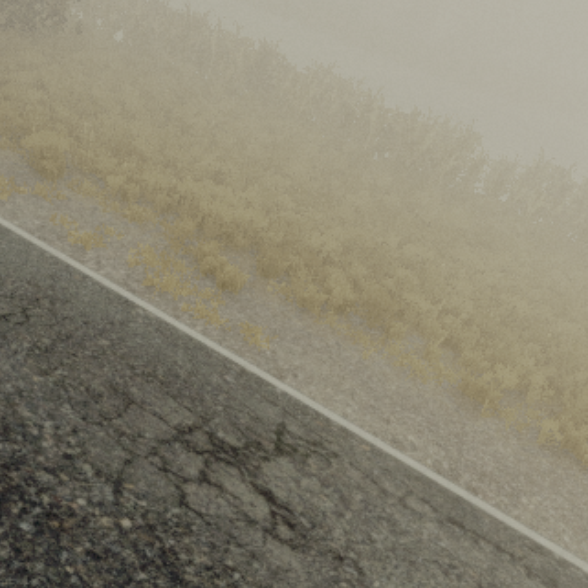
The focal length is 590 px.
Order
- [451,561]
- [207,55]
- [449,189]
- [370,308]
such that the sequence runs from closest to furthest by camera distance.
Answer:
[451,561], [370,308], [449,189], [207,55]

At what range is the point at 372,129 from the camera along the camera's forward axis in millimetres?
19733

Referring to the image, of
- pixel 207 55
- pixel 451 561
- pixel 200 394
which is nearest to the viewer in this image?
pixel 451 561

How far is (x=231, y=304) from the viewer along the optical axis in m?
9.14

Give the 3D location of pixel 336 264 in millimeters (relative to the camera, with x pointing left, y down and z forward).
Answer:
(-760, -465, 11841)

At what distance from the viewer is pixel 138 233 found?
10268mm

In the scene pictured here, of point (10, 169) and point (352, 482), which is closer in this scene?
point (352, 482)

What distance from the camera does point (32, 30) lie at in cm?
1921

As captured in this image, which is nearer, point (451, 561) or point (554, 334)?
point (451, 561)

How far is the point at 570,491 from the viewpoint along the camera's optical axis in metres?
7.69

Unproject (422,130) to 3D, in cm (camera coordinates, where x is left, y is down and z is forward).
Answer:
(-354, -441, 1848)

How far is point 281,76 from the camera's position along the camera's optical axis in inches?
885

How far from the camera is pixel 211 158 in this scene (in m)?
13.5

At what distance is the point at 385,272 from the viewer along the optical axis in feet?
38.3

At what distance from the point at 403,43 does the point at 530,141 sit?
1698 centimetres

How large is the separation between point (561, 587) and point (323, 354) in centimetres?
426

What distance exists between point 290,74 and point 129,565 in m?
20.6

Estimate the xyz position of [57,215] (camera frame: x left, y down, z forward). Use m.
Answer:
(3.98, -1.26, 9.91)

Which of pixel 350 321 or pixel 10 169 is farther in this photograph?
pixel 10 169

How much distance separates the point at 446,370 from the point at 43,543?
22.6 feet

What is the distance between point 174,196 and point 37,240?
10.5 feet

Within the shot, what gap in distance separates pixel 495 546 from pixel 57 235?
7610 millimetres
